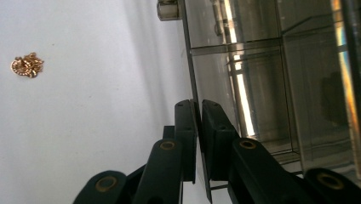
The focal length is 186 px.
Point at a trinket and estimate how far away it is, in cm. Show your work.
Location: (27, 66)
Edges: (19, 57), (36, 75)
Span in the image = √((36 − 19)² + (75 − 57)²) = 25 px
Real span ≈ 1.9 cm
Distance from the camera = focal length × real span ÷ span in the image = 186 × 1.9 ÷ 25 = 14.1 cm
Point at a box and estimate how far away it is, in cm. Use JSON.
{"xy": [255, 63], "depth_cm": 15.6}
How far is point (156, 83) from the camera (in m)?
0.154
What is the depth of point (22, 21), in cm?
14.4
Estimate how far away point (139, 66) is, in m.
0.153
